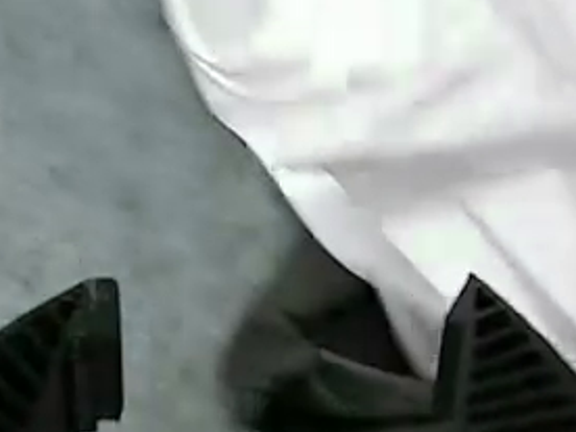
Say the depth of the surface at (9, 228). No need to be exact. 23 cm
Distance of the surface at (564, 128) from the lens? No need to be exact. 23 cm
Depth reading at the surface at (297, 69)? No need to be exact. 22 cm
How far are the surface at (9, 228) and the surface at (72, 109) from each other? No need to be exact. 3 cm
